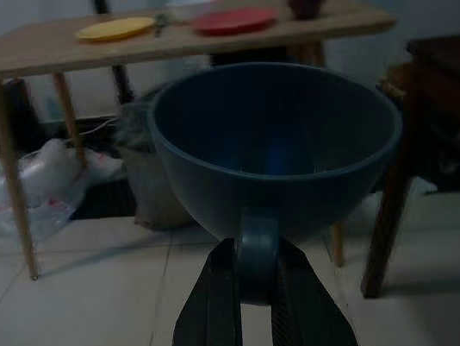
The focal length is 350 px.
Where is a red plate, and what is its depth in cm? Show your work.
Location: (241, 21)
Endpoints: (194, 28), (275, 15)
Apparent size = √((275 - 194)² + (28 - 15)²) = 82 px
Physical size ≈ 18.5 cm
Distance = focal length × physical size / apparent size = 350 × 18.5 / 82 = 79.0 cm
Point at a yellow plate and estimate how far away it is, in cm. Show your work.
Location: (125, 28)
Endpoints: (77, 36), (154, 23)
Apparent size = √((154 - 77)² + (36 - 23)²) = 78 px
Physical size ≈ 20.2 cm
Distance = focal length × physical size / apparent size = 350 × 20.2 / 78 = 90.6 cm
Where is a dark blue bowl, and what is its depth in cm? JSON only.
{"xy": [295, 141], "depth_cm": 17.4}
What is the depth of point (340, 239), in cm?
101.3
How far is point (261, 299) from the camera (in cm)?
9.4
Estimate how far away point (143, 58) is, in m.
0.770
